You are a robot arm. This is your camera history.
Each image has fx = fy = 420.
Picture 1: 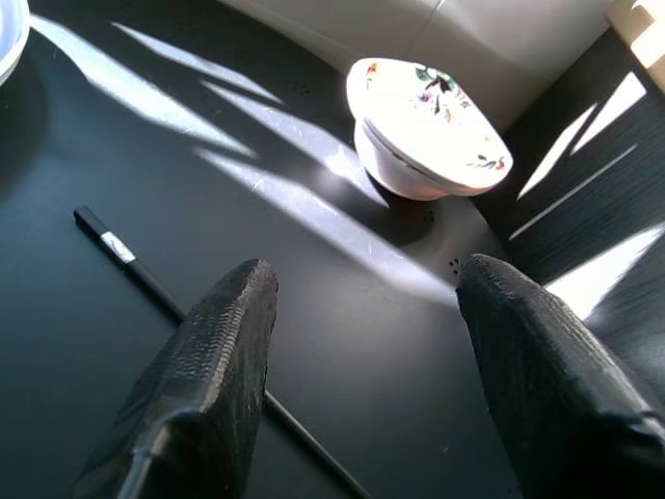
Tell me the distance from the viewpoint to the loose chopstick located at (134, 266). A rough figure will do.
About 220 mm

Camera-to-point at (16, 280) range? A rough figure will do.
About 193 mm

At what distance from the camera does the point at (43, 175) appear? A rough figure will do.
About 227 mm

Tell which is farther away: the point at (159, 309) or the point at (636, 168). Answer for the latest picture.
The point at (636, 168)

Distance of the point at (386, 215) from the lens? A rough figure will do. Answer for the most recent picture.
About 343 mm

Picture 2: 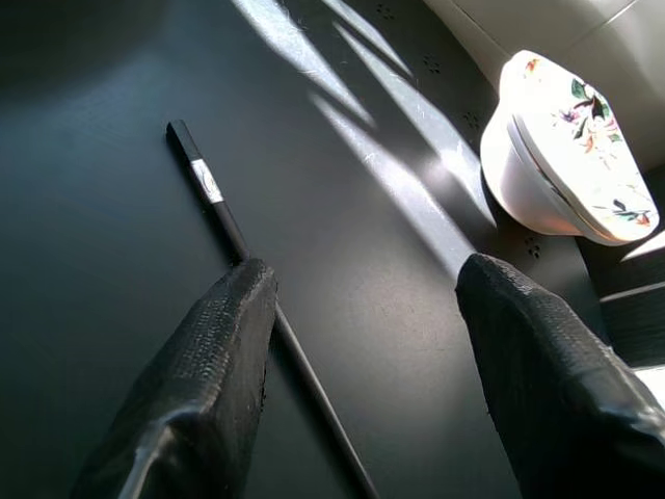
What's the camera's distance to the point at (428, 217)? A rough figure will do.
About 275 mm

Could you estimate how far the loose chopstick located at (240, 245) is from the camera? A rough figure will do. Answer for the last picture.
About 181 mm

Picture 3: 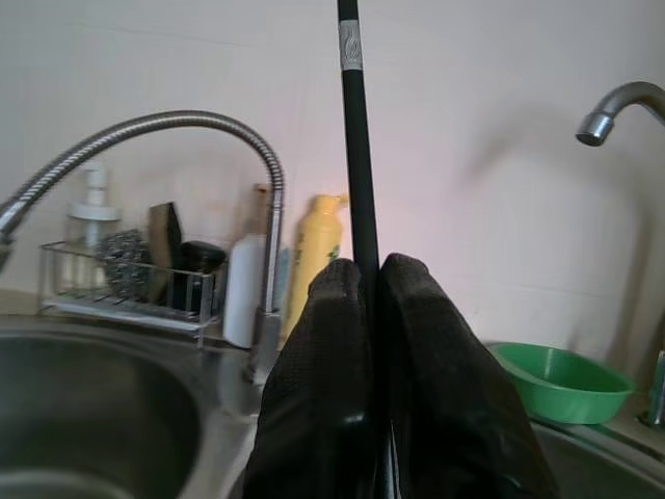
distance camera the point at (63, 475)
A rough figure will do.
About 443 mm

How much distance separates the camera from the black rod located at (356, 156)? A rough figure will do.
About 110 mm

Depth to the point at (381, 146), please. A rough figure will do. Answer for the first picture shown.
About 313 mm

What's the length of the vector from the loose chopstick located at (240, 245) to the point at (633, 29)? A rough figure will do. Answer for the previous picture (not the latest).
About 370 mm

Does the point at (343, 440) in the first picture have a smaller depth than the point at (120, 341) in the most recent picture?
Yes

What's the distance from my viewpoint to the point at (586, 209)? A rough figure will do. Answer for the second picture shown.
About 285 mm

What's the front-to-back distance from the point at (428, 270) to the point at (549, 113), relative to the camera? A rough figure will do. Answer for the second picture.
About 70 mm

